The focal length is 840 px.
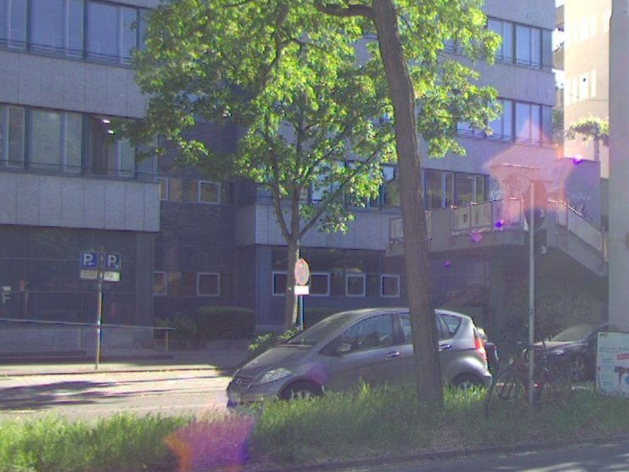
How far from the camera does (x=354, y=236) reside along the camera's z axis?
37151 mm

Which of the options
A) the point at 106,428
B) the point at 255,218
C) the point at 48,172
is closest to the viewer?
the point at 106,428

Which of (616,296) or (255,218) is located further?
(255,218)

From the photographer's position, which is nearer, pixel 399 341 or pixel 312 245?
pixel 399 341

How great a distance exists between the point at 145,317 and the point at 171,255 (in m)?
6.43

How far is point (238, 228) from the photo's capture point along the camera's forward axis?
3675 centimetres

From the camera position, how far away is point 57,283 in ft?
95.1

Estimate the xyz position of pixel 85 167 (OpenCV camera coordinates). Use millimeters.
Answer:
(-7628, -2206, 29650)

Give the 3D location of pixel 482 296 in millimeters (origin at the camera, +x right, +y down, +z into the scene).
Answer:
(5954, 2029, 29015)

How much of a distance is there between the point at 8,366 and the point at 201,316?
9622 mm

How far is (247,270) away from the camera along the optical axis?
37.3 metres

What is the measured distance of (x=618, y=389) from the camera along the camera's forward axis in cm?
1062

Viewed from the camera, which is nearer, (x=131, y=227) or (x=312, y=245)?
(x=131, y=227)

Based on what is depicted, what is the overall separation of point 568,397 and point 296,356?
3571mm

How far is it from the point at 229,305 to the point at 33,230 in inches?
267

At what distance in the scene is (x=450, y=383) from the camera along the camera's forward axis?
10397 millimetres

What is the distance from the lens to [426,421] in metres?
9.42

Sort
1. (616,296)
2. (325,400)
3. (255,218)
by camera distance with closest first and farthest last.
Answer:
(325,400), (616,296), (255,218)

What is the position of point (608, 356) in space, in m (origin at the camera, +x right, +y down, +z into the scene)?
(4.05, 1.60, 11.10)

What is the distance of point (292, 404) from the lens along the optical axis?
9.99 metres

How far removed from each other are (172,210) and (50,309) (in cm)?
868

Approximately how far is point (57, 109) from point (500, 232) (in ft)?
50.8

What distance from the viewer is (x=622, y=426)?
391 inches
